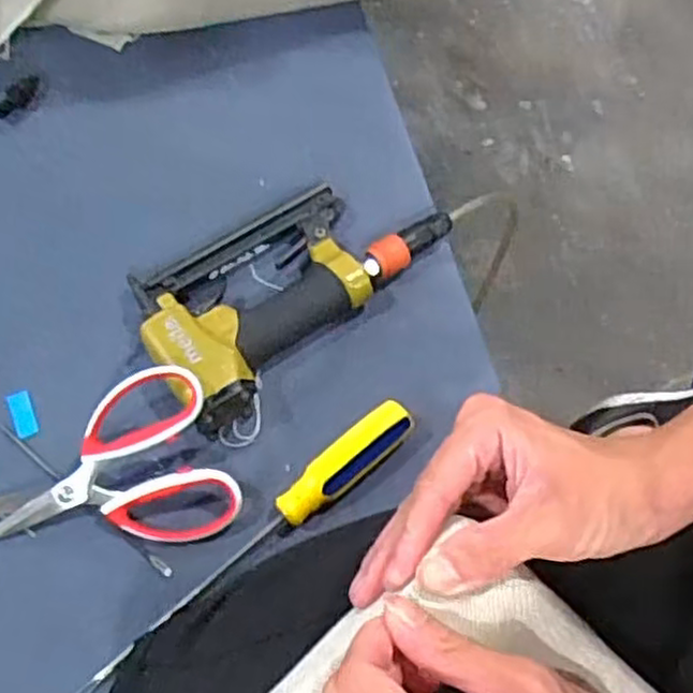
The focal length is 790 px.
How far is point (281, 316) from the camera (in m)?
0.590
